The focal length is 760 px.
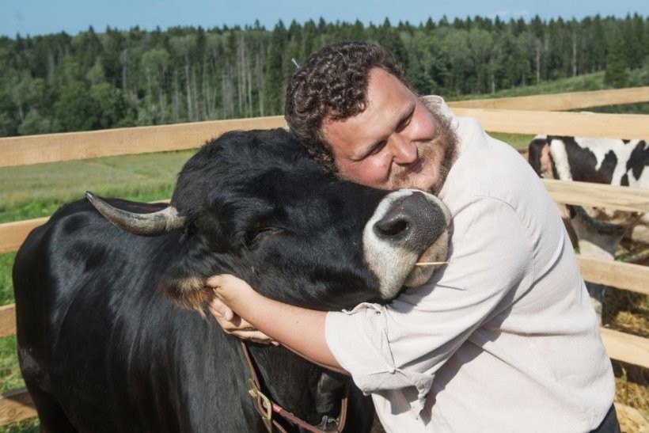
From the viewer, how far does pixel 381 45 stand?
2412 mm

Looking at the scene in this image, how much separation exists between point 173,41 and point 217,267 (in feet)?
201

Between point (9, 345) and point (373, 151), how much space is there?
476 centimetres

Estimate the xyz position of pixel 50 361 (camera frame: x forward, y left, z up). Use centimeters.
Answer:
(409, 147, -77)

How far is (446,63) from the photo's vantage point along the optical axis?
52406mm

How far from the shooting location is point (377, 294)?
7.35 feet

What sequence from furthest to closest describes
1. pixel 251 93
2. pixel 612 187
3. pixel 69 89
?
pixel 251 93 → pixel 69 89 → pixel 612 187

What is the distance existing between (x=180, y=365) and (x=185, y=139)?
8.35ft

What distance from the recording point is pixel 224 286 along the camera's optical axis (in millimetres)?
2494

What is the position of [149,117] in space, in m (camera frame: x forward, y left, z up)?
(48.34, 11.04, 6.26)

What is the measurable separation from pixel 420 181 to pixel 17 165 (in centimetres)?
309

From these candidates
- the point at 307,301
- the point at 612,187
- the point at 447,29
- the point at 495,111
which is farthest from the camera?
the point at 447,29

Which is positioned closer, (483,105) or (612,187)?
(612,187)

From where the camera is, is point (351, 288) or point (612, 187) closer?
point (351, 288)

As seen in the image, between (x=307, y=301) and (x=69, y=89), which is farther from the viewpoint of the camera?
(x=69, y=89)

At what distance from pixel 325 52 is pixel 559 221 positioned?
0.86 metres

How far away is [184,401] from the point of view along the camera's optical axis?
3000mm

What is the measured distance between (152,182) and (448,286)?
16364 mm

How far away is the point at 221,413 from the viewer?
289 centimetres

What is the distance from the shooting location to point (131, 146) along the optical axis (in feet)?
16.5

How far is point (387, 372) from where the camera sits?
2.13 metres

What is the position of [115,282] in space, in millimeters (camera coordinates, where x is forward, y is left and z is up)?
(3715, 1017, -323)

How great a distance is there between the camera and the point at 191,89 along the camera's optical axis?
181 ft
